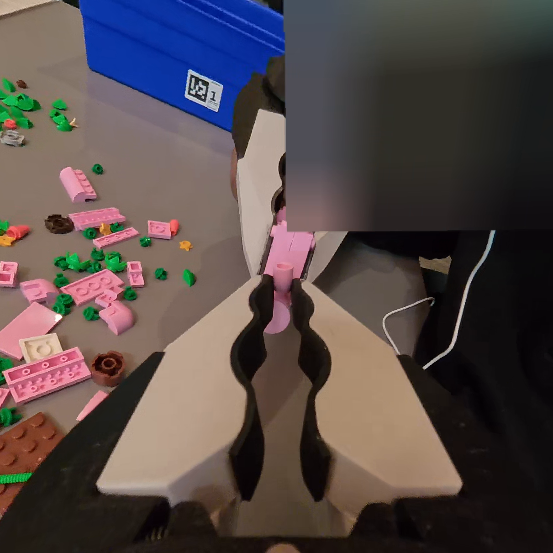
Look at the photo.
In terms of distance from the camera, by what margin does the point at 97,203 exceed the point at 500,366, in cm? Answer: by 7.8 cm
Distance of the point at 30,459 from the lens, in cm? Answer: The depth is 15.1 cm.
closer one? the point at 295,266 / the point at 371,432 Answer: The point at 371,432, I think.
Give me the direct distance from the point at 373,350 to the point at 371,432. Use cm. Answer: Approximately 2.7 cm.
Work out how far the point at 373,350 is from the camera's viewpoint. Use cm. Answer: The camera is 9.3 cm from the point at 373,350.
